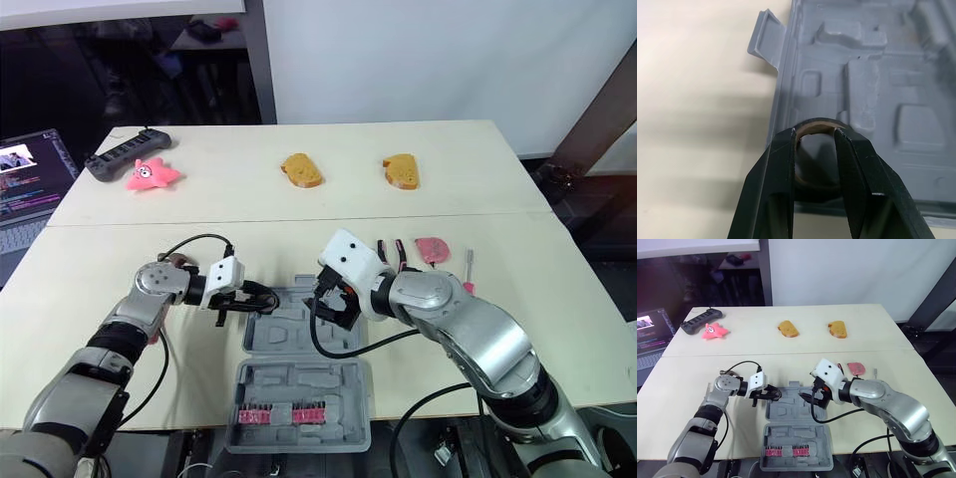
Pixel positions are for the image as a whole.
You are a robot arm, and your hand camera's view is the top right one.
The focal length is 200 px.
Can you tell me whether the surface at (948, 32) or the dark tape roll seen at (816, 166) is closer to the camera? dark tape roll seen at (816, 166)
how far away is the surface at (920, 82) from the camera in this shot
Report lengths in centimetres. 12.8
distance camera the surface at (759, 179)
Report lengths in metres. 0.063
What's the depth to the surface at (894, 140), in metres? 0.109
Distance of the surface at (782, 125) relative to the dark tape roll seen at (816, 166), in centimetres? 2.9
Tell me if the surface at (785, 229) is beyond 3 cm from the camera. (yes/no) Yes
